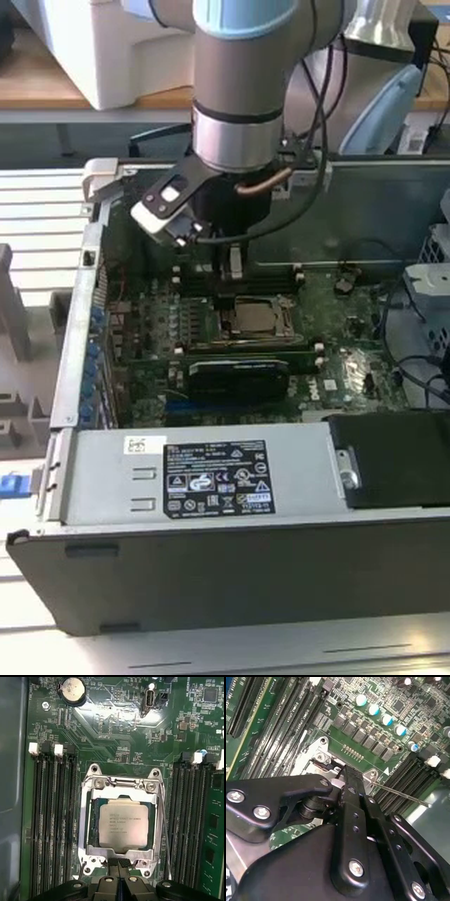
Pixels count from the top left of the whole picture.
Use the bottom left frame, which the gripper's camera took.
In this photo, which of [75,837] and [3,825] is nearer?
[3,825]

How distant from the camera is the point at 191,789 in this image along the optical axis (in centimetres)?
17.9

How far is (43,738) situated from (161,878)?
0.564 feet

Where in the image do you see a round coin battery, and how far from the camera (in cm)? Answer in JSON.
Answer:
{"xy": [72, 690], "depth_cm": 16.6}

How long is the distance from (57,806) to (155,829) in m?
0.092

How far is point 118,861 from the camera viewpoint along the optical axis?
0.493 ft

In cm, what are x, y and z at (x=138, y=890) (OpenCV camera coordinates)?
(1.4, 5.4, 10.2)

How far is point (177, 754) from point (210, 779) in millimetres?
37

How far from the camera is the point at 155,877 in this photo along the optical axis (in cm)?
18.4

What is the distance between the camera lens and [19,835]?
17.4 cm

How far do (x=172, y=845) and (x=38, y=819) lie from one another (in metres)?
0.127

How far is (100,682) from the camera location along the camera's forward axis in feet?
0.569

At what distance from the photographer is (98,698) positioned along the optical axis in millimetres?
174

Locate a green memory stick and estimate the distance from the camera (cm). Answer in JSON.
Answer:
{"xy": [216, 834], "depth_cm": 16.3}

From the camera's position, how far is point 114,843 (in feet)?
0.569

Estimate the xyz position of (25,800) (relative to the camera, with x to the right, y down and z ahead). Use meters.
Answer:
(-0.079, 0.010, 0.172)

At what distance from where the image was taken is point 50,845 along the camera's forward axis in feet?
0.575

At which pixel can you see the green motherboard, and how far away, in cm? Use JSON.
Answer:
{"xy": [116, 726], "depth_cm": 17.6}

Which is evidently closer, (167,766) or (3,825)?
(3,825)
